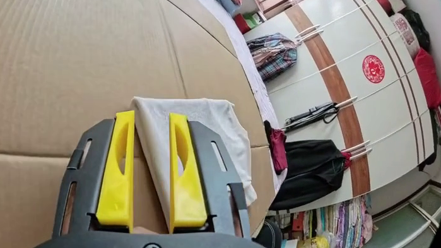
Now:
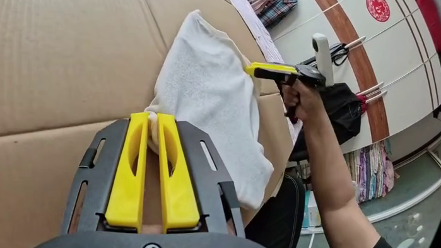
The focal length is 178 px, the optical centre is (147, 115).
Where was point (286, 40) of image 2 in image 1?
[280, 95]
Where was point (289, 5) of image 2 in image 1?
[289, 62]
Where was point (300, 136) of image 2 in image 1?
[283, 186]
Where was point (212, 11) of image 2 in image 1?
[222, 66]
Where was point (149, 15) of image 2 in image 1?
[175, 67]
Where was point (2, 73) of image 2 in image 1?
[63, 98]
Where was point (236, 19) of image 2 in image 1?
[239, 73]
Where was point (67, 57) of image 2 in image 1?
[116, 97]
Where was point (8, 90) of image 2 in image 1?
[68, 115]
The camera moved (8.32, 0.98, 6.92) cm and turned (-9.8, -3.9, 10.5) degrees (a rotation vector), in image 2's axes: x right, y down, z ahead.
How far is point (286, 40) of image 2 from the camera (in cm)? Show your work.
In image 1: (280, 95)
Lens distortion: too large to triangulate
Estimated depth ≈ 224.4 cm
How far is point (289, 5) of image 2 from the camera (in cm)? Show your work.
In image 1: (289, 62)
Lens distortion: too large to triangulate
Estimated depth ≈ 192.3 cm
